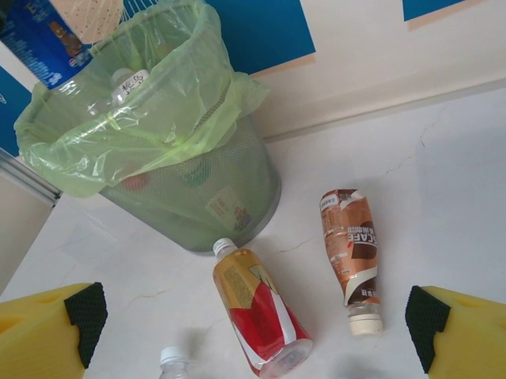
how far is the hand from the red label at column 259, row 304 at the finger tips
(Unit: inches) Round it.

Around 10 inches.

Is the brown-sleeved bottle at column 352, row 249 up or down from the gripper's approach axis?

Down.

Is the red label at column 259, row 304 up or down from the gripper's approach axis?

Down.

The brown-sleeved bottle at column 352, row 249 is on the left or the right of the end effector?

Right.

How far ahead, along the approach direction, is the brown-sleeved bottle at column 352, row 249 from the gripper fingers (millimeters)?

Around 207 millimeters.

